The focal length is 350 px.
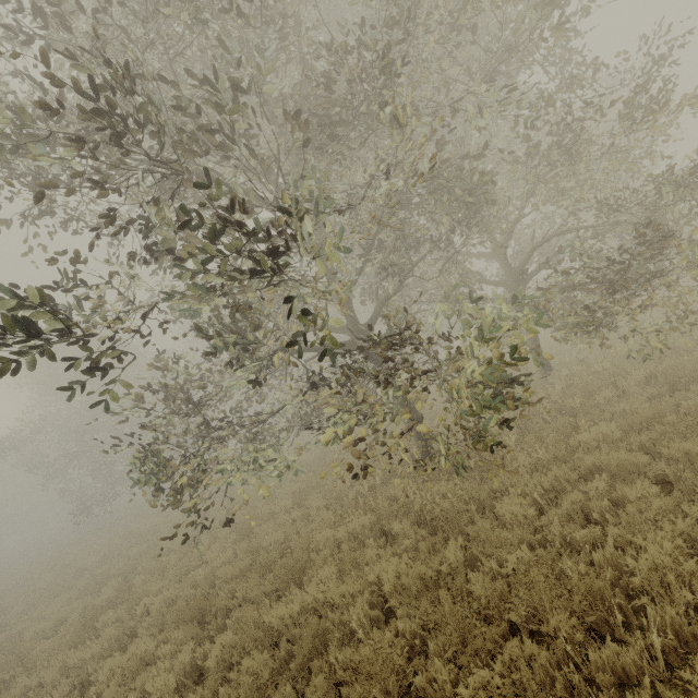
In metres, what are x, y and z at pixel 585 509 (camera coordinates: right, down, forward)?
(3.67, 2.50, 5.42)

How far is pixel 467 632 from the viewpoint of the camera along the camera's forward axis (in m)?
4.13

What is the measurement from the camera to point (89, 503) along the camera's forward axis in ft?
82.5

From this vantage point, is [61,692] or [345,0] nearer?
[61,692]

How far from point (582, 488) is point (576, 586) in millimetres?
2213

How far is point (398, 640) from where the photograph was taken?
4.44 meters

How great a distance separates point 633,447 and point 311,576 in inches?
257

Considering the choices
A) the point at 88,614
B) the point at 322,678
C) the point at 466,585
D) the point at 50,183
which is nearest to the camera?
the point at 50,183

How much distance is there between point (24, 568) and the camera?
82.0 ft

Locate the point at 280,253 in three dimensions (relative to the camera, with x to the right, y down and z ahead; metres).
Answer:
(-0.74, -1.04, 3.80)

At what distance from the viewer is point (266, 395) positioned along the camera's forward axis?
12914mm

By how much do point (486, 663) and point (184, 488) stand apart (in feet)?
20.7

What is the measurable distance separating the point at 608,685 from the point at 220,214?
647 cm

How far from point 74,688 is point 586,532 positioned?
1030 cm

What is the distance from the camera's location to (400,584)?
532 centimetres

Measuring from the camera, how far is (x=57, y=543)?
2992 cm

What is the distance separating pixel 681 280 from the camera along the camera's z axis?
17.5 meters

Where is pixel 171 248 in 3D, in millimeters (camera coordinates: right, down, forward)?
(-2315, -1318, 4559)

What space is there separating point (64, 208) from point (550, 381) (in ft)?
43.3

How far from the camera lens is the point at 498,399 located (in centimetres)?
469

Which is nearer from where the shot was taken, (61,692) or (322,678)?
(322,678)

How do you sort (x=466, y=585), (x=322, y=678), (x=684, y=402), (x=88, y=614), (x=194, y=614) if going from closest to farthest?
1. (x=322, y=678)
2. (x=466, y=585)
3. (x=684, y=402)
4. (x=194, y=614)
5. (x=88, y=614)

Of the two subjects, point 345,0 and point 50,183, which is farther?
point 345,0
